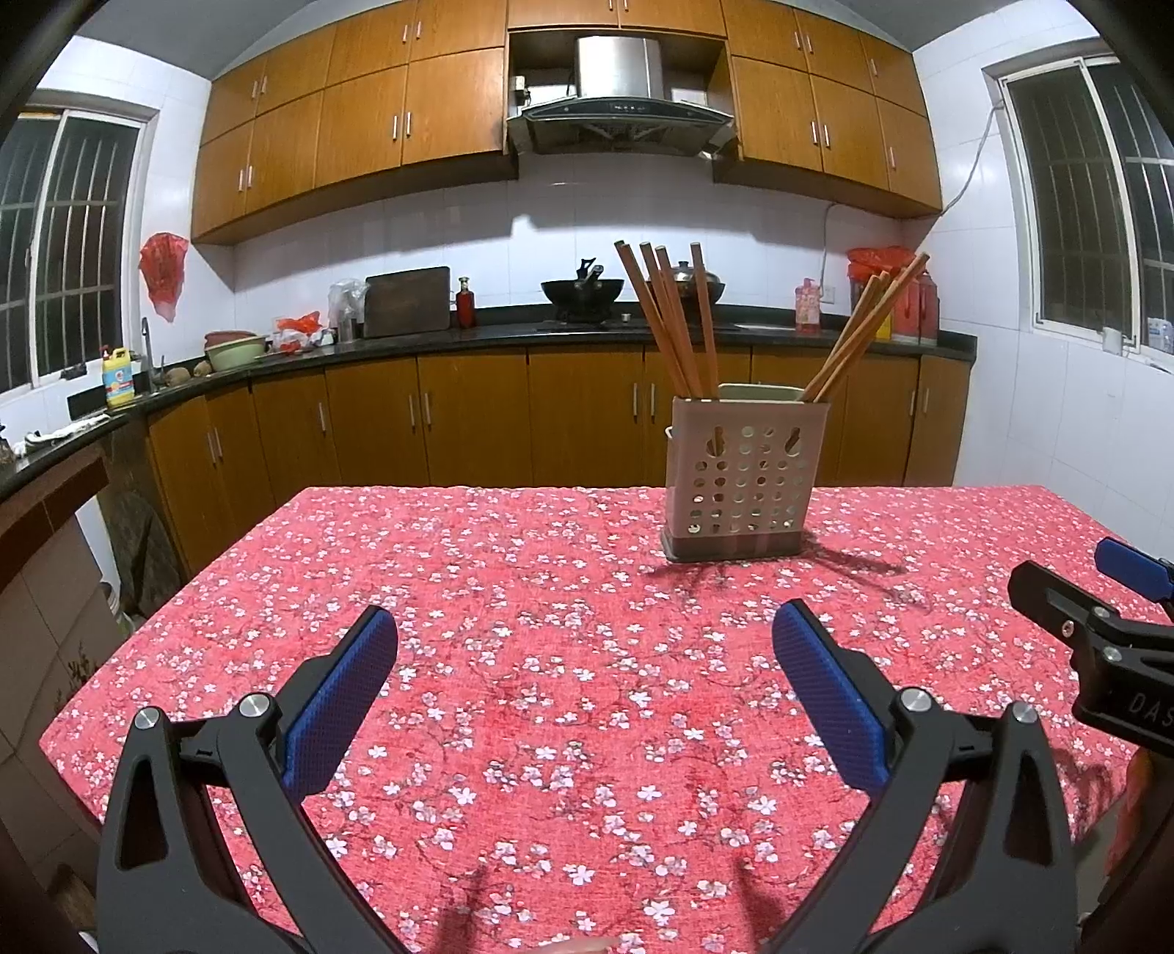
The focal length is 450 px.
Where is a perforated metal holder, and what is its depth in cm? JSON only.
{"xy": [743, 455], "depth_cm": 34.8}
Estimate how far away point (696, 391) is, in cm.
32.5
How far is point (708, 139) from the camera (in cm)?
144.9
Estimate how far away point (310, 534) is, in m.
0.42
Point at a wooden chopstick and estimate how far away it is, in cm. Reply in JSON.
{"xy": [646, 299], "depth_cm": 29.6}
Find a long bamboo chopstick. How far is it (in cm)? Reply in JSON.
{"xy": [858, 343], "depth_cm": 28.4}
